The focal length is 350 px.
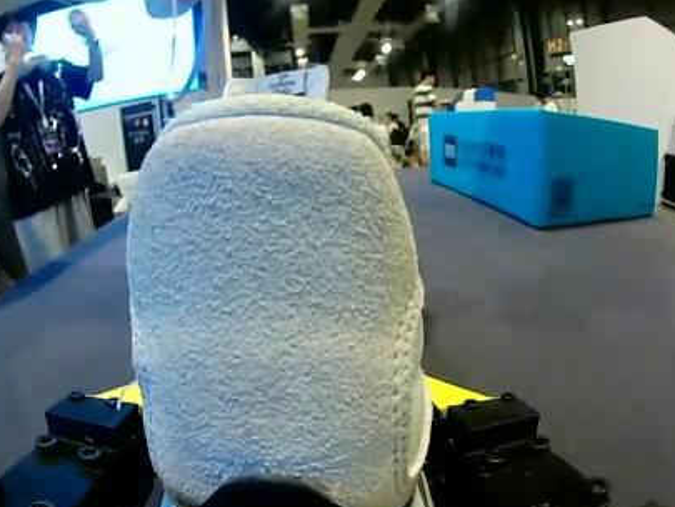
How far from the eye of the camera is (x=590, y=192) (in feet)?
1.211

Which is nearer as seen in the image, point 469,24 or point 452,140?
point 452,140

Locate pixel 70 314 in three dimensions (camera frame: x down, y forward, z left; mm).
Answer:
(54, 232, 224)

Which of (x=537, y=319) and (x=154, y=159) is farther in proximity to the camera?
(x=537, y=319)

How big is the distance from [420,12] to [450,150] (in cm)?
714.4

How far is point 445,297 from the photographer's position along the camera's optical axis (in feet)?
0.807

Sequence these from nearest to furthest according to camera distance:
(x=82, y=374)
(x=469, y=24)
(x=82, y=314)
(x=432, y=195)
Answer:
(x=82, y=374) < (x=82, y=314) < (x=432, y=195) < (x=469, y=24)

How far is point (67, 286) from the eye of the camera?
0.946 feet

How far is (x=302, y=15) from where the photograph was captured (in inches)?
219.88

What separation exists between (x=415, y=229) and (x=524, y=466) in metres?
0.360

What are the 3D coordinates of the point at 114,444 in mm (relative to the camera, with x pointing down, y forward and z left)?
(45, 60, 50)

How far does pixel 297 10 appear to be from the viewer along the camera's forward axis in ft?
17.822

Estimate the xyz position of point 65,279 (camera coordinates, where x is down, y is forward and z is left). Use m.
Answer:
(0.031, 0.305, 0.300)

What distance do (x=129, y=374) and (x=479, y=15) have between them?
7680mm

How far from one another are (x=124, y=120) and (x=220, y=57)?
1.845 m

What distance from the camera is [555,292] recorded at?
0.234m

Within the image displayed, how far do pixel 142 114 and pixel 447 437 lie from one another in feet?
15.571

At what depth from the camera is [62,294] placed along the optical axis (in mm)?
269

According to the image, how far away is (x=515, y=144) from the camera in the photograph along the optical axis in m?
0.391

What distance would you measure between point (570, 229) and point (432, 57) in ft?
23.662

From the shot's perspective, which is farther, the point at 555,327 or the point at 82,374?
the point at 555,327

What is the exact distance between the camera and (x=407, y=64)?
245.72 inches

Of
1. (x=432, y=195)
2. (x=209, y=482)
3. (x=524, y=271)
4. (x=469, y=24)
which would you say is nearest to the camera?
(x=209, y=482)
